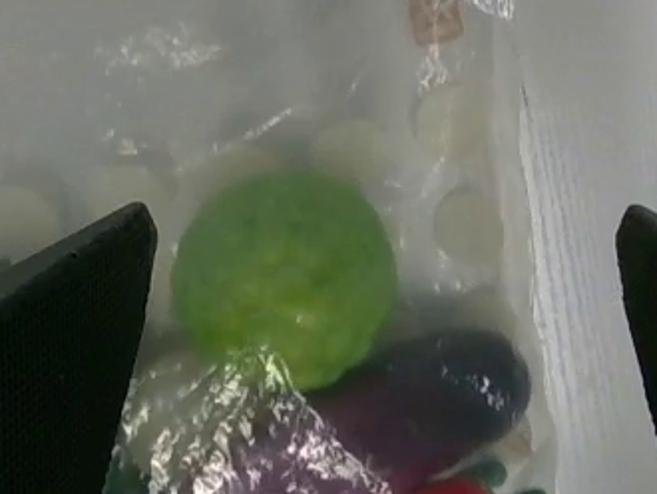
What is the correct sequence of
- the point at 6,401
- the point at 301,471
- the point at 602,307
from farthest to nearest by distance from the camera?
the point at 602,307
the point at 301,471
the point at 6,401

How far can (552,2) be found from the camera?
288 millimetres

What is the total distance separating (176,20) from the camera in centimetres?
29.3

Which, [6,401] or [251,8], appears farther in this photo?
[251,8]

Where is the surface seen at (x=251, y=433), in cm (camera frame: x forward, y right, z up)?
(26.5, -2.4, -6.0)

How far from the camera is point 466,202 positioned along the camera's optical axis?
0.307 metres

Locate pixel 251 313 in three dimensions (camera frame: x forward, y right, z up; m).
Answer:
(0.259, -0.024, -0.021)

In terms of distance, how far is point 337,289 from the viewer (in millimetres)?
263

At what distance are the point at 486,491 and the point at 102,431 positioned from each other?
0.175 m

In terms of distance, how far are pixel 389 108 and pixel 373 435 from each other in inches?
4.75

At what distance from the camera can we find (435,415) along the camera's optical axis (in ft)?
0.895

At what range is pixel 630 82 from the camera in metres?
0.294

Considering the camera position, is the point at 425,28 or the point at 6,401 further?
the point at 425,28

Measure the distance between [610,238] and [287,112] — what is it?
0.455 feet

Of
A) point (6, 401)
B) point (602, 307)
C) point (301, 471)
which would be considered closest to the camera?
point (6, 401)

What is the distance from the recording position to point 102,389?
0.447ft

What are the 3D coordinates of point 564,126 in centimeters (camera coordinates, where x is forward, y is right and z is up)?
(29.9, 9.3, 4.8)

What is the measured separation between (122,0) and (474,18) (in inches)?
5.28

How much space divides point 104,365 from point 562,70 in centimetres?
22.3

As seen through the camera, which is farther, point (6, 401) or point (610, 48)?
point (610, 48)

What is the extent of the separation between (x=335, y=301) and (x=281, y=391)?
0.034 metres

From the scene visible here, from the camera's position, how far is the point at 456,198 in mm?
307

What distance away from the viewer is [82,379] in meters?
0.125
